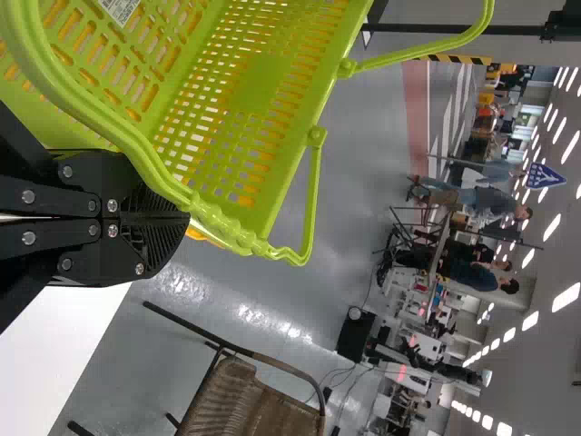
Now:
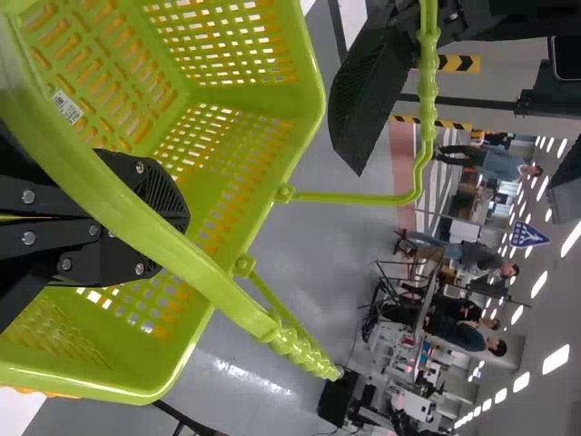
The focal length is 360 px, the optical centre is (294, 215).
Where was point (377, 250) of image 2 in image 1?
[391, 197]
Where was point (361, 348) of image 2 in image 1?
[376, 292]
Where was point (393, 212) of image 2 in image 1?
[407, 158]
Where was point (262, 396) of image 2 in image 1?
[286, 335]
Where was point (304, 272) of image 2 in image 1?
[321, 216]
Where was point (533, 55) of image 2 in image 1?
out of view
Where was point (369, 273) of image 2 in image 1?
[383, 220]
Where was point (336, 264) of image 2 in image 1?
[351, 210]
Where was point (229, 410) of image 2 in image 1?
[256, 345]
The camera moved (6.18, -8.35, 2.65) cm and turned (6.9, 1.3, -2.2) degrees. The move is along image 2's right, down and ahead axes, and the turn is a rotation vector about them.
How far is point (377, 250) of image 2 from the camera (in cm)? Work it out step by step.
In image 1: (391, 197)
Lens distortion: small
Without the rotation = (391, 197) rotated by (-6.9, -1.3, 2.2) degrees = (382, 244)
Disparity in y = 244 - 250 = -6 px, too small to triangulate
Estimated depth: about 458.7 cm
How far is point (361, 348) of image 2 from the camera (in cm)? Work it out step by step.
In image 1: (376, 292)
Lens distortion: small
Without the rotation = (376, 292) rotated by (-6.9, -1.3, 2.2) degrees = (366, 341)
Disparity in y = 341 - 348 = -7 px, too small to triangulate
Estimated depth: about 515.5 cm
